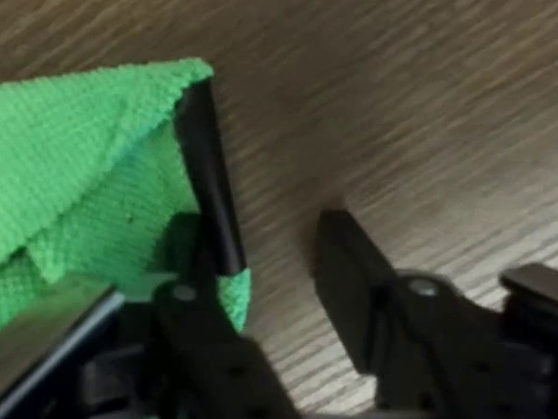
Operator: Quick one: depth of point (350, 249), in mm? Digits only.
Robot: 149
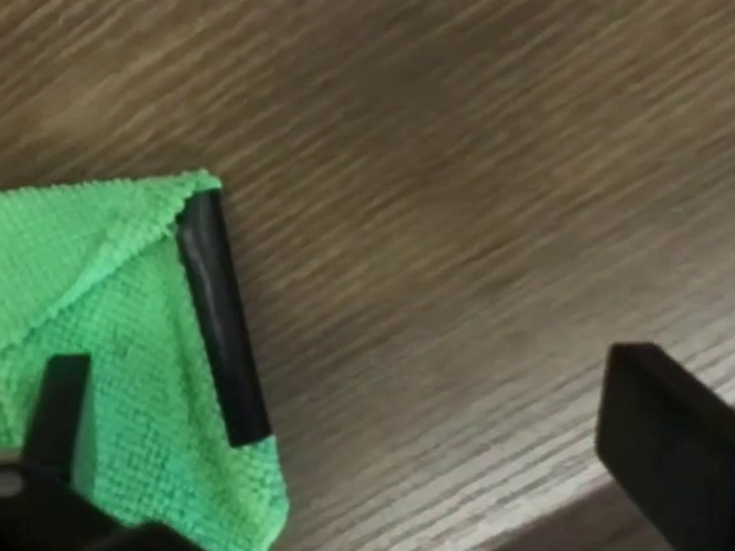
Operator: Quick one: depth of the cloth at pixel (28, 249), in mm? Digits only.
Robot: 165
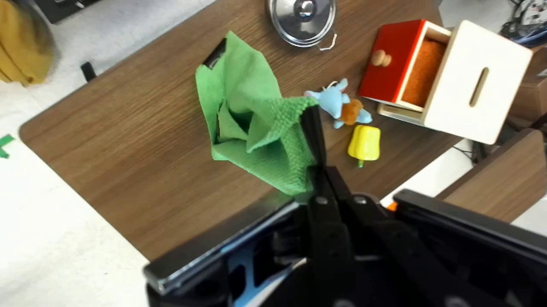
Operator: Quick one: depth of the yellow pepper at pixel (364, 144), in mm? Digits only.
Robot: 507
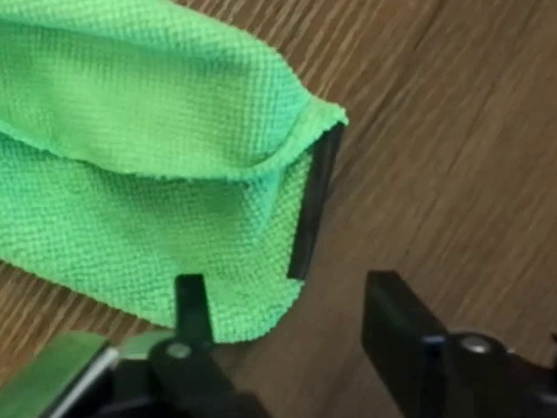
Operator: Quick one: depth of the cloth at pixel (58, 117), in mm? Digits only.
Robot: 167
